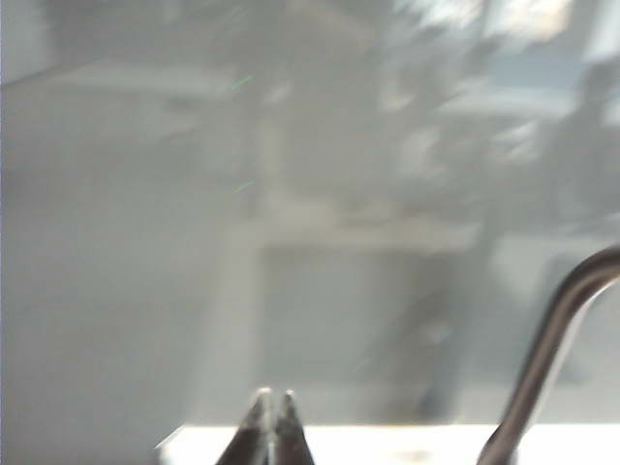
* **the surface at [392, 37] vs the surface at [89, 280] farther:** the surface at [89, 280]
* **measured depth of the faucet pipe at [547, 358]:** 35.8 centimetres
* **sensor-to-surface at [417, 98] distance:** 36.9 centimetres
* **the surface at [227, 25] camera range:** 34.4 centimetres
